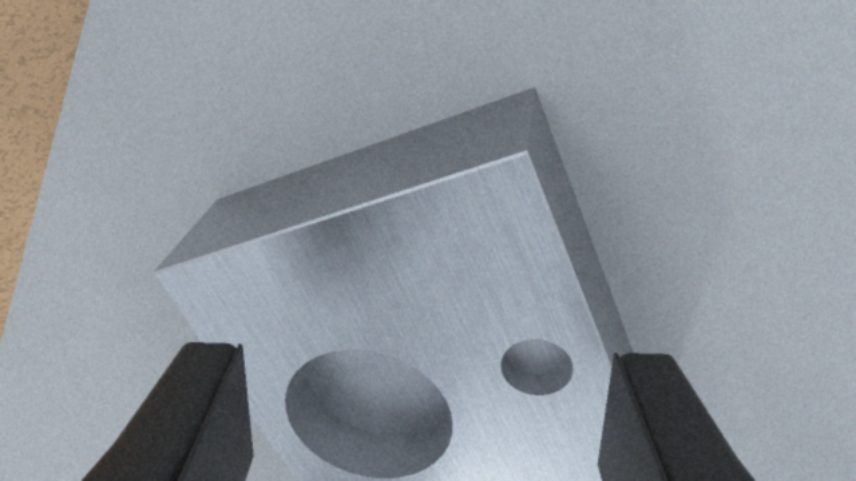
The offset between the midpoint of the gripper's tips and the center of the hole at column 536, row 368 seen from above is 0.02 m.
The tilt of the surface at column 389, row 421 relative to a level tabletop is 0 deg.
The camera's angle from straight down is 32 deg.
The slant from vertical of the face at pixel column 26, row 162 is 43 deg.
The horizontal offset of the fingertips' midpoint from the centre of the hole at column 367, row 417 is 0.03 m.
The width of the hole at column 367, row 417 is 0.04 m.
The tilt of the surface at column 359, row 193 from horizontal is 90 deg.
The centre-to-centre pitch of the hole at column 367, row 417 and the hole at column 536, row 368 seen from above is 0.04 m.
